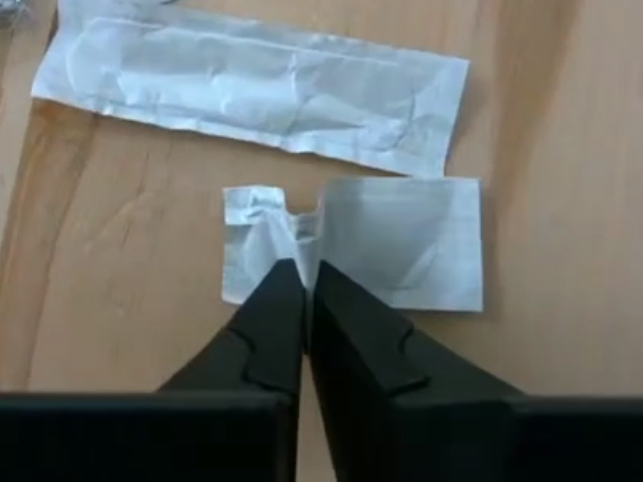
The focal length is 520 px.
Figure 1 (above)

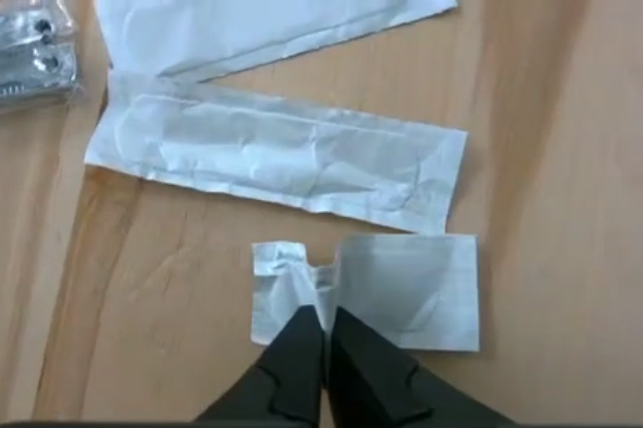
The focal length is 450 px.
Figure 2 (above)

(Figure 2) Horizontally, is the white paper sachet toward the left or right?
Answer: Left
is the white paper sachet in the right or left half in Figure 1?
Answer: Left
